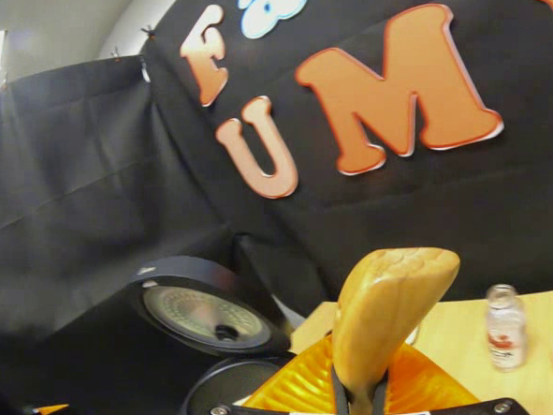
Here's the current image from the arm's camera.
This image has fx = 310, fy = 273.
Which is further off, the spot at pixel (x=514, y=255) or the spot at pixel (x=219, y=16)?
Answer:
the spot at pixel (x=219, y=16)
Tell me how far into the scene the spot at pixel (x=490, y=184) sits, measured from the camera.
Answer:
approx. 436 millimetres
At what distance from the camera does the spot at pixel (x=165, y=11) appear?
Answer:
approx. 824 millimetres
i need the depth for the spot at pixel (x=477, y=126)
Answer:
approx. 411 millimetres
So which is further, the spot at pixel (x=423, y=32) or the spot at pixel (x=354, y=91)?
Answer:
the spot at pixel (x=354, y=91)
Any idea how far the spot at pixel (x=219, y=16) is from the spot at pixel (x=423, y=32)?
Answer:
approx. 578 millimetres
